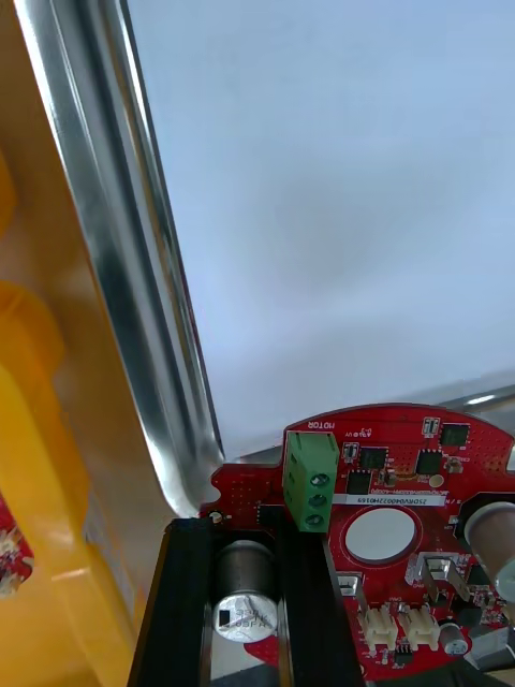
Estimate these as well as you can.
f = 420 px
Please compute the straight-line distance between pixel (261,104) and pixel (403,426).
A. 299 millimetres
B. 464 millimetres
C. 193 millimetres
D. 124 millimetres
D.

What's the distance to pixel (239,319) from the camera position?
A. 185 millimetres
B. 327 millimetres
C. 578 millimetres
A.

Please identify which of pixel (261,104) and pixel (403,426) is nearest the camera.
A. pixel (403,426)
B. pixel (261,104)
A.

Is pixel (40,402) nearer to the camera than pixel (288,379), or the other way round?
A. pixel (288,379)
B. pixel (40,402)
B.

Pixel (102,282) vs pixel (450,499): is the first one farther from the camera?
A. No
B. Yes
B.

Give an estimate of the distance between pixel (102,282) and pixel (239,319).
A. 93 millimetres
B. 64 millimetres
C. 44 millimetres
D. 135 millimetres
B.

